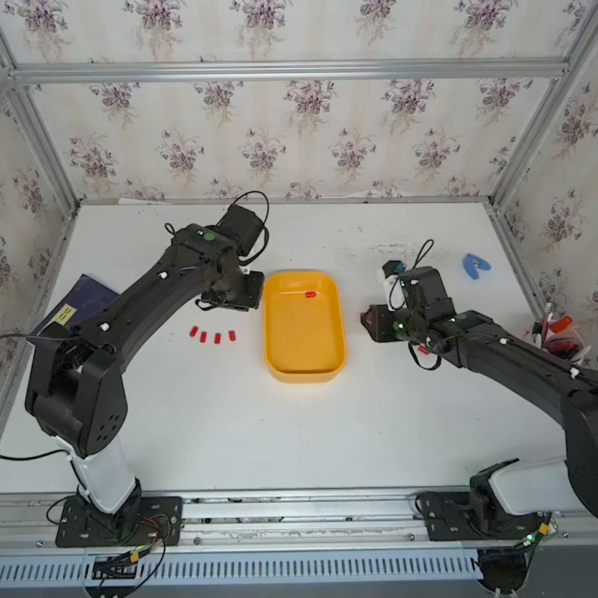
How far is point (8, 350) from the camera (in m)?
0.981
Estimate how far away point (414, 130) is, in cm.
111.7
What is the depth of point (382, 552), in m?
0.728
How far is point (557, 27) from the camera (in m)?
0.923
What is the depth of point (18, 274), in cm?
102.3
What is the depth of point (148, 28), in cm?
92.0
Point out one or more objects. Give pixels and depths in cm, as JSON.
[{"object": "pink pen holder cup", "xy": [562, 337], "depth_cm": 86.1}, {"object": "aluminium rail frame front", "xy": [365, 549], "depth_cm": 72.7}, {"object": "blue plastic clip", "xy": [470, 261], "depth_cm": 108.4}]
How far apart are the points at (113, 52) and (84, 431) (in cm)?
78.9
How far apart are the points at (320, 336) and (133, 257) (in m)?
0.500
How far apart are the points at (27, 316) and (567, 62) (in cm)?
132.4
